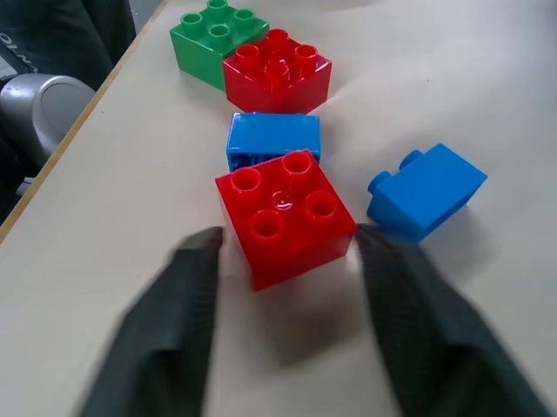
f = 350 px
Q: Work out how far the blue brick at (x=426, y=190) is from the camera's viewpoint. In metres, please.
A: ~0.10 metres
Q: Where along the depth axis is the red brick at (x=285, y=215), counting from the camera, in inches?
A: ~4 inches
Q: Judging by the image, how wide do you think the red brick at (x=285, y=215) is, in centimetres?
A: ~3 centimetres
